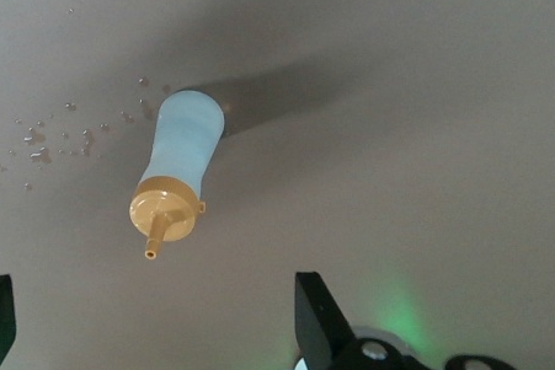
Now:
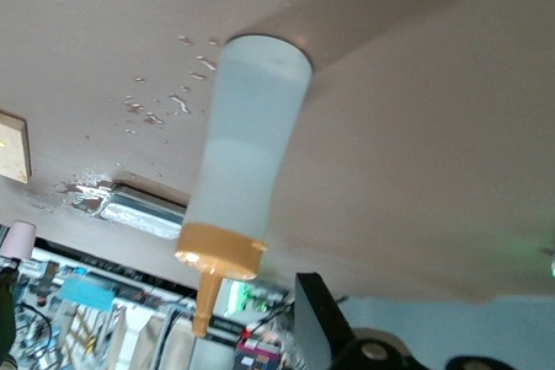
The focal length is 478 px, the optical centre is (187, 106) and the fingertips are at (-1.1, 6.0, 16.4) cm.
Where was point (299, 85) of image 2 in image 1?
[214, 137]
